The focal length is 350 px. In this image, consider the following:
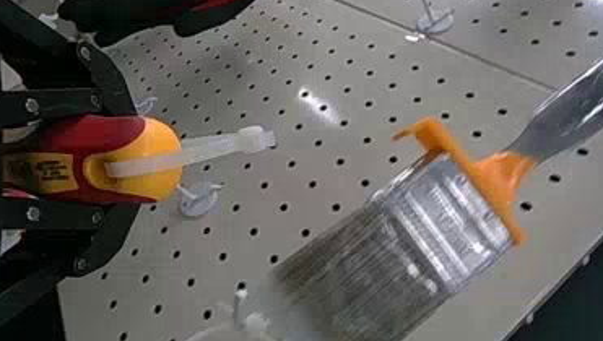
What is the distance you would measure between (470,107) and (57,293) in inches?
14.69

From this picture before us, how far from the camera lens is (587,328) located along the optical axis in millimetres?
186

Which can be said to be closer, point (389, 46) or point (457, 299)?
point (457, 299)

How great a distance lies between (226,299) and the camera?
0.245 metres

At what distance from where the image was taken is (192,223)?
290mm

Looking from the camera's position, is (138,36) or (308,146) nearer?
(308,146)

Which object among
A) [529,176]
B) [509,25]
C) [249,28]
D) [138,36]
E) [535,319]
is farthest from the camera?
[138,36]

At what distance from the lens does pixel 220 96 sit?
1.237 ft

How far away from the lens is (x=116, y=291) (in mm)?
273

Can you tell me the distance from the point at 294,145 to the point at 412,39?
16.0 centimetres

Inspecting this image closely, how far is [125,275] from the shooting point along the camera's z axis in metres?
0.279

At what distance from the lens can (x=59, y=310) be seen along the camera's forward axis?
0.287m

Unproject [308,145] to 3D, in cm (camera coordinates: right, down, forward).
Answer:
(0.5, -2.2, 30.3)

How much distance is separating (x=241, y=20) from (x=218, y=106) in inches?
6.23

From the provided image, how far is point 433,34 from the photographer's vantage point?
33.8cm

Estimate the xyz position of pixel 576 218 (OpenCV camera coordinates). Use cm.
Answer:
(16.4, 2.9, 21.2)

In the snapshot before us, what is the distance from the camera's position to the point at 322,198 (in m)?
0.269

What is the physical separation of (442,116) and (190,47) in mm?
330

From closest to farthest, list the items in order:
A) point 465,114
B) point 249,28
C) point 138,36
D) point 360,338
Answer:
point 360,338
point 465,114
point 249,28
point 138,36

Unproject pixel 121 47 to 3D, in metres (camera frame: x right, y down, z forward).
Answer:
(-0.268, -0.182, 0.512)

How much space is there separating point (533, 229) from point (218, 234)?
21.5 cm

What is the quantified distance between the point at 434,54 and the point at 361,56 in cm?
6.9

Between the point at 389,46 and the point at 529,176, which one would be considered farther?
the point at 389,46
